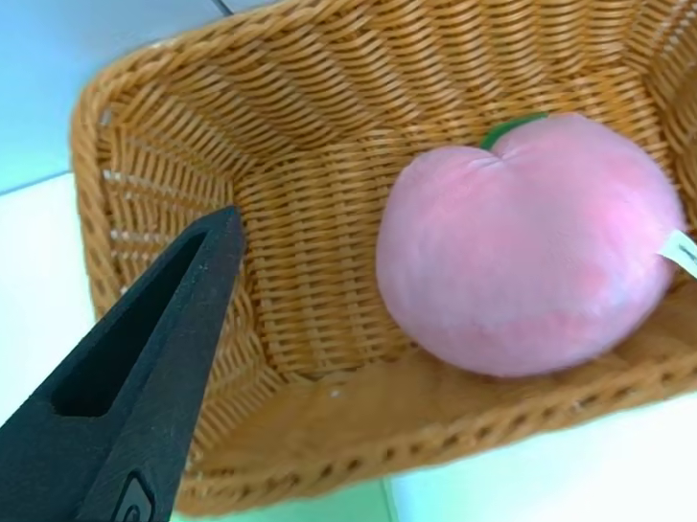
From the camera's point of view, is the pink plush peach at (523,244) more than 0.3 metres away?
no
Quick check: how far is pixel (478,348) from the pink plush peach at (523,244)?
approx 0.045 metres
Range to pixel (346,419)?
Estimated at 0.266 metres.
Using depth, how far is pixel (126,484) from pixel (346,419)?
Roughly 0.197 metres in a straight line.
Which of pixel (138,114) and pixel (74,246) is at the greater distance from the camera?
The farther one is pixel (74,246).
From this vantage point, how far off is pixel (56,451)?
The depth is 0.071 metres.
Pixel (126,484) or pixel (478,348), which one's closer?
Pixel (126,484) is closer to the camera.
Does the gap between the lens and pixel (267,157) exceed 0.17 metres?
yes
